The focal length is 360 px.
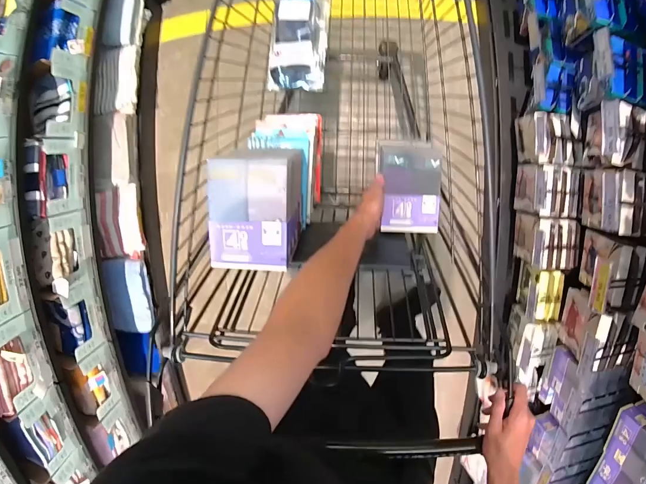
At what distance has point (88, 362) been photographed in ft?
2.866

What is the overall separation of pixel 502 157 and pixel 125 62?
4.365 ft

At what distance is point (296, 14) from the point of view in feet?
2.218

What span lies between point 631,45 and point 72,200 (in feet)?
4.678

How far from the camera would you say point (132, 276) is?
114.9 centimetres

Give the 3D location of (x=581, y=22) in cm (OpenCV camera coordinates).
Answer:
(57.5, -52.2, 55.9)

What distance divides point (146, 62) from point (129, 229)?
2.091 ft

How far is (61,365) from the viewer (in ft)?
2.562

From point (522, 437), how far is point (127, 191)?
1253mm

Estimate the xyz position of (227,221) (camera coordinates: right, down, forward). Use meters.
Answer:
(-0.131, -0.029, 0.488)

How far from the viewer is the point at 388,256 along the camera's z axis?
713mm

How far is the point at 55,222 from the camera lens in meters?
0.784

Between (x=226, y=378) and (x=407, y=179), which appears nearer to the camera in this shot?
(x=226, y=378)

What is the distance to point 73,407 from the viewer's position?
2.569ft

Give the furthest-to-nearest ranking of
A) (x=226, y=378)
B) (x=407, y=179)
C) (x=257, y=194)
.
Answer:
(x=407, y=179), (x=257, y=194), (x=226, y=378)

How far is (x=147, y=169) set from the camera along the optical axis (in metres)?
1.198

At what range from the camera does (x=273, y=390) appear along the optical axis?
268 millimetres

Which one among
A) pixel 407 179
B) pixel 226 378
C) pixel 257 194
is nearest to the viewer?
pixel 226 378

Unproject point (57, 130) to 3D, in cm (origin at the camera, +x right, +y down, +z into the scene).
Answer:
(-73.2, -31.1, 76.3)

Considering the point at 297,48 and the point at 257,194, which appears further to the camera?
the point at 297,48

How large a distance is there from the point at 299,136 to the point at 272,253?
0.283 meters

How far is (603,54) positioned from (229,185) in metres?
0.694
